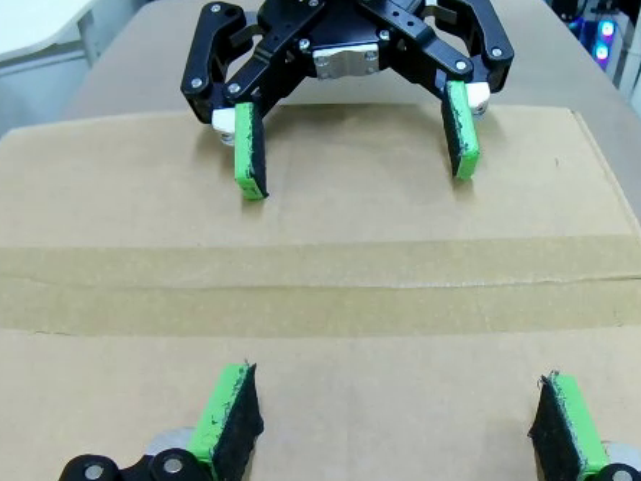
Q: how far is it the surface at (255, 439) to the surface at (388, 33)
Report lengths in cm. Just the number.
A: 17.9
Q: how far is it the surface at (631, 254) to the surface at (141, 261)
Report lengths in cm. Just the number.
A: 20.0
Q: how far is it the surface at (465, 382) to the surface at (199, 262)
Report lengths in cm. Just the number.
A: 11.0
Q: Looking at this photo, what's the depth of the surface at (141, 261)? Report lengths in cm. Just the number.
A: 20.5
